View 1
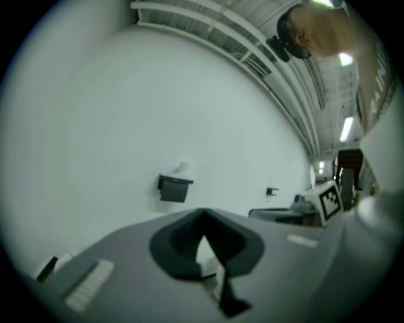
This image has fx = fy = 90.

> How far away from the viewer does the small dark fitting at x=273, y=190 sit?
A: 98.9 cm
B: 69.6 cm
A
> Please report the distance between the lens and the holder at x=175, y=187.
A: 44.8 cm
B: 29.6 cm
A
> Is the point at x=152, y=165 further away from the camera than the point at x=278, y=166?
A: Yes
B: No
B
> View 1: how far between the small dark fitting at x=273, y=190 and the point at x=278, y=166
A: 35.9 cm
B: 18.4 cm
A
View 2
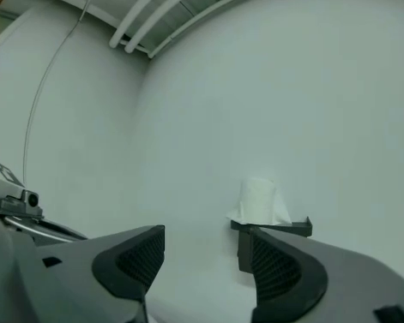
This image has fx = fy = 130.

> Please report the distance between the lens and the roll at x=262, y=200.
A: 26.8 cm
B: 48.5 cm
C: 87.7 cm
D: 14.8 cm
A
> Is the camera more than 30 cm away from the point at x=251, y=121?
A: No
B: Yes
B
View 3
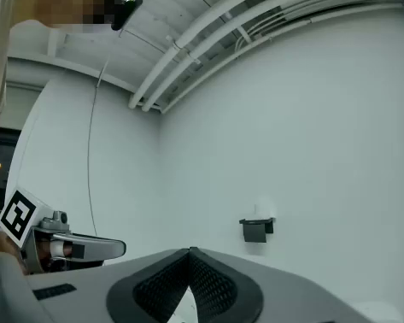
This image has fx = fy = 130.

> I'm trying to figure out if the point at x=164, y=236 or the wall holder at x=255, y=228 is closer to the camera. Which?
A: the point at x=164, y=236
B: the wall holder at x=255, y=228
B
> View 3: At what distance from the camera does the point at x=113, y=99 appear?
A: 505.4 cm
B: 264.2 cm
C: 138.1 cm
C
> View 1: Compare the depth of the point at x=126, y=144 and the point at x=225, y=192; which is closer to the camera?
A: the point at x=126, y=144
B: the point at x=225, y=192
A
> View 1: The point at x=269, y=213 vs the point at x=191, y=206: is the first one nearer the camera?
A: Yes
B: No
A
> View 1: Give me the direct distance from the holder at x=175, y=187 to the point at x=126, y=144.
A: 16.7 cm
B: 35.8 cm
B
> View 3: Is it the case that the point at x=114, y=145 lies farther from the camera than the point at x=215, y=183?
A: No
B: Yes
B
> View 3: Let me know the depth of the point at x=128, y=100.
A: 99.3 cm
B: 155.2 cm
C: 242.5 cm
B
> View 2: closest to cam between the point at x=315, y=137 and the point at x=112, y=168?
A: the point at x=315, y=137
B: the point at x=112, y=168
A
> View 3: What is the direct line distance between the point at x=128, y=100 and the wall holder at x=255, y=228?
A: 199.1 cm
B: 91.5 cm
A
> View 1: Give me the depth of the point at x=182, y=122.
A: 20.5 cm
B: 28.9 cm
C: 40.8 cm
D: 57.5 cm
D
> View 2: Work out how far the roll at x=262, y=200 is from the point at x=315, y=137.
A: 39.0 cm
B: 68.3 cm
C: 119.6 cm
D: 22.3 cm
D
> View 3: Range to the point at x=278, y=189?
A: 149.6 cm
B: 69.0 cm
B
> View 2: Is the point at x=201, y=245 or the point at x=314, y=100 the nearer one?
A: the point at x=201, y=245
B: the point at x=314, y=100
B
